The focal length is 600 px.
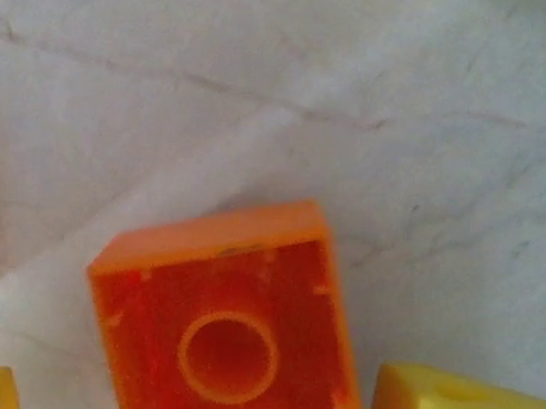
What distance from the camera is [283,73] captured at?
0.305 feet

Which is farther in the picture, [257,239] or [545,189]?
[545,189]

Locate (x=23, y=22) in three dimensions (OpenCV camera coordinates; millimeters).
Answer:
(-40, -29, 90)

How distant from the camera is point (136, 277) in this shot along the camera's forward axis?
0.266 feet

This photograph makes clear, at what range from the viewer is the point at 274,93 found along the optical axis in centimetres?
9.4

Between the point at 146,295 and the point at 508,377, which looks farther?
the point at 508,377

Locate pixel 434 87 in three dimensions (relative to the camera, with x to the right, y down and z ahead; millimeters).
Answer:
(24, -18, 94)

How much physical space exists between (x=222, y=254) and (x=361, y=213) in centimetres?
3.0

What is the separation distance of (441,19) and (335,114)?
2.1 cm

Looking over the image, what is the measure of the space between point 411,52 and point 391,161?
0.055 ft

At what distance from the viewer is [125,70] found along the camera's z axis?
9.2 centimetres

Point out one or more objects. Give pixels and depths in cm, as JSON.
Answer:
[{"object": "upside-down orange brick", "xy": [230, 388], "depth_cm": 8.1}]

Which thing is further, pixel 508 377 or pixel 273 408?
pixel 508 377

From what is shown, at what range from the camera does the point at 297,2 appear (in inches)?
3.57

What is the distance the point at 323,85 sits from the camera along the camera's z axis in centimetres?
9.4

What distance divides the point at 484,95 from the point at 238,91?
0.122ft

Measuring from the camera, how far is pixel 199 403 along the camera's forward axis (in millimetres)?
86

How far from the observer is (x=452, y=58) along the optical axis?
93 mm
